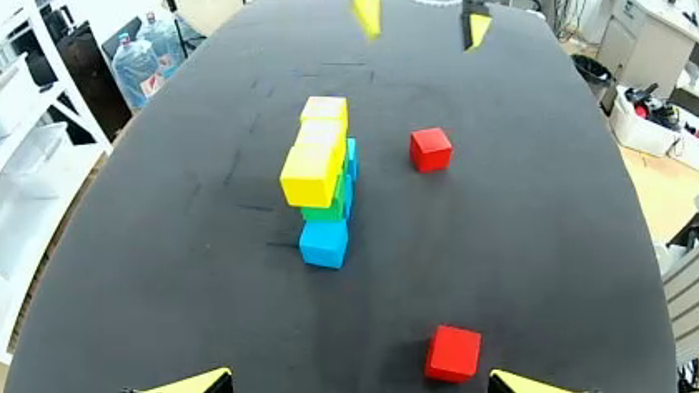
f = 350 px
### Tell me which way the red cube at (455, 347) should move sideways to be centred in the frame.
left

### right or left: where does the blue cube at (322, 243) have to go to get to the red cube at (455, 347)?
right

### To end up at the red cube at (455, 347), should the yellow cube at (307, 177) be nudged left or right?
right

### Within the camera frame, is the blue cube at (322, 243) situated up or down from the yellow cube at (307, 177)?
down

### Does the width of the blue cube at (322, 243) fall short of 0.02 m?
no

### Direction in the image for moving the red cube at (455, 347) to the blue cube at (322, 243)? Answer up or down.
up

